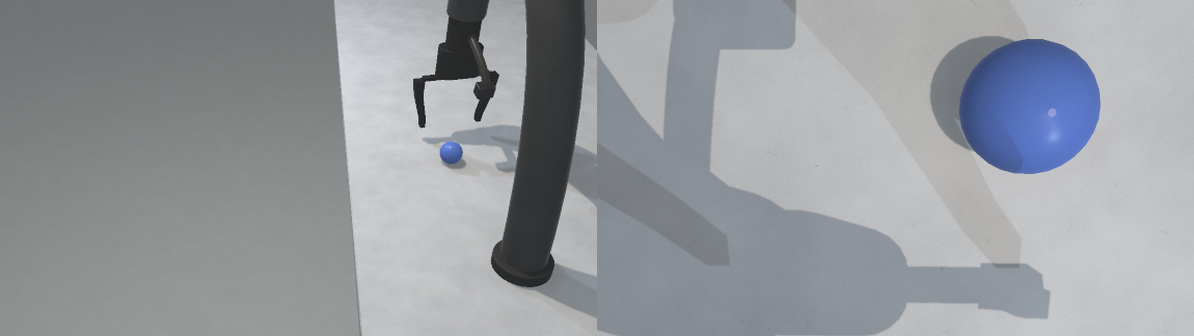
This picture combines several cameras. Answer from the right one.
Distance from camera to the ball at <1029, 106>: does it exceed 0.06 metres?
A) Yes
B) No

A

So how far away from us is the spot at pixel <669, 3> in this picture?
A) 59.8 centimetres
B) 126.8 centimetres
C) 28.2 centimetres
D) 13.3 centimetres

D

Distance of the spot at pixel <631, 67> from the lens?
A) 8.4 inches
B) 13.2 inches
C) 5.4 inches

C

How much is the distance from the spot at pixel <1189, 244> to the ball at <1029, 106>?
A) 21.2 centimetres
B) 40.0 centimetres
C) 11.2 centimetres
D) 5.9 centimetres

C

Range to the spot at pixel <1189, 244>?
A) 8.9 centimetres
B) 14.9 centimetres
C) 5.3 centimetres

B

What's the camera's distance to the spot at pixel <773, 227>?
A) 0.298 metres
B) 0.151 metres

B

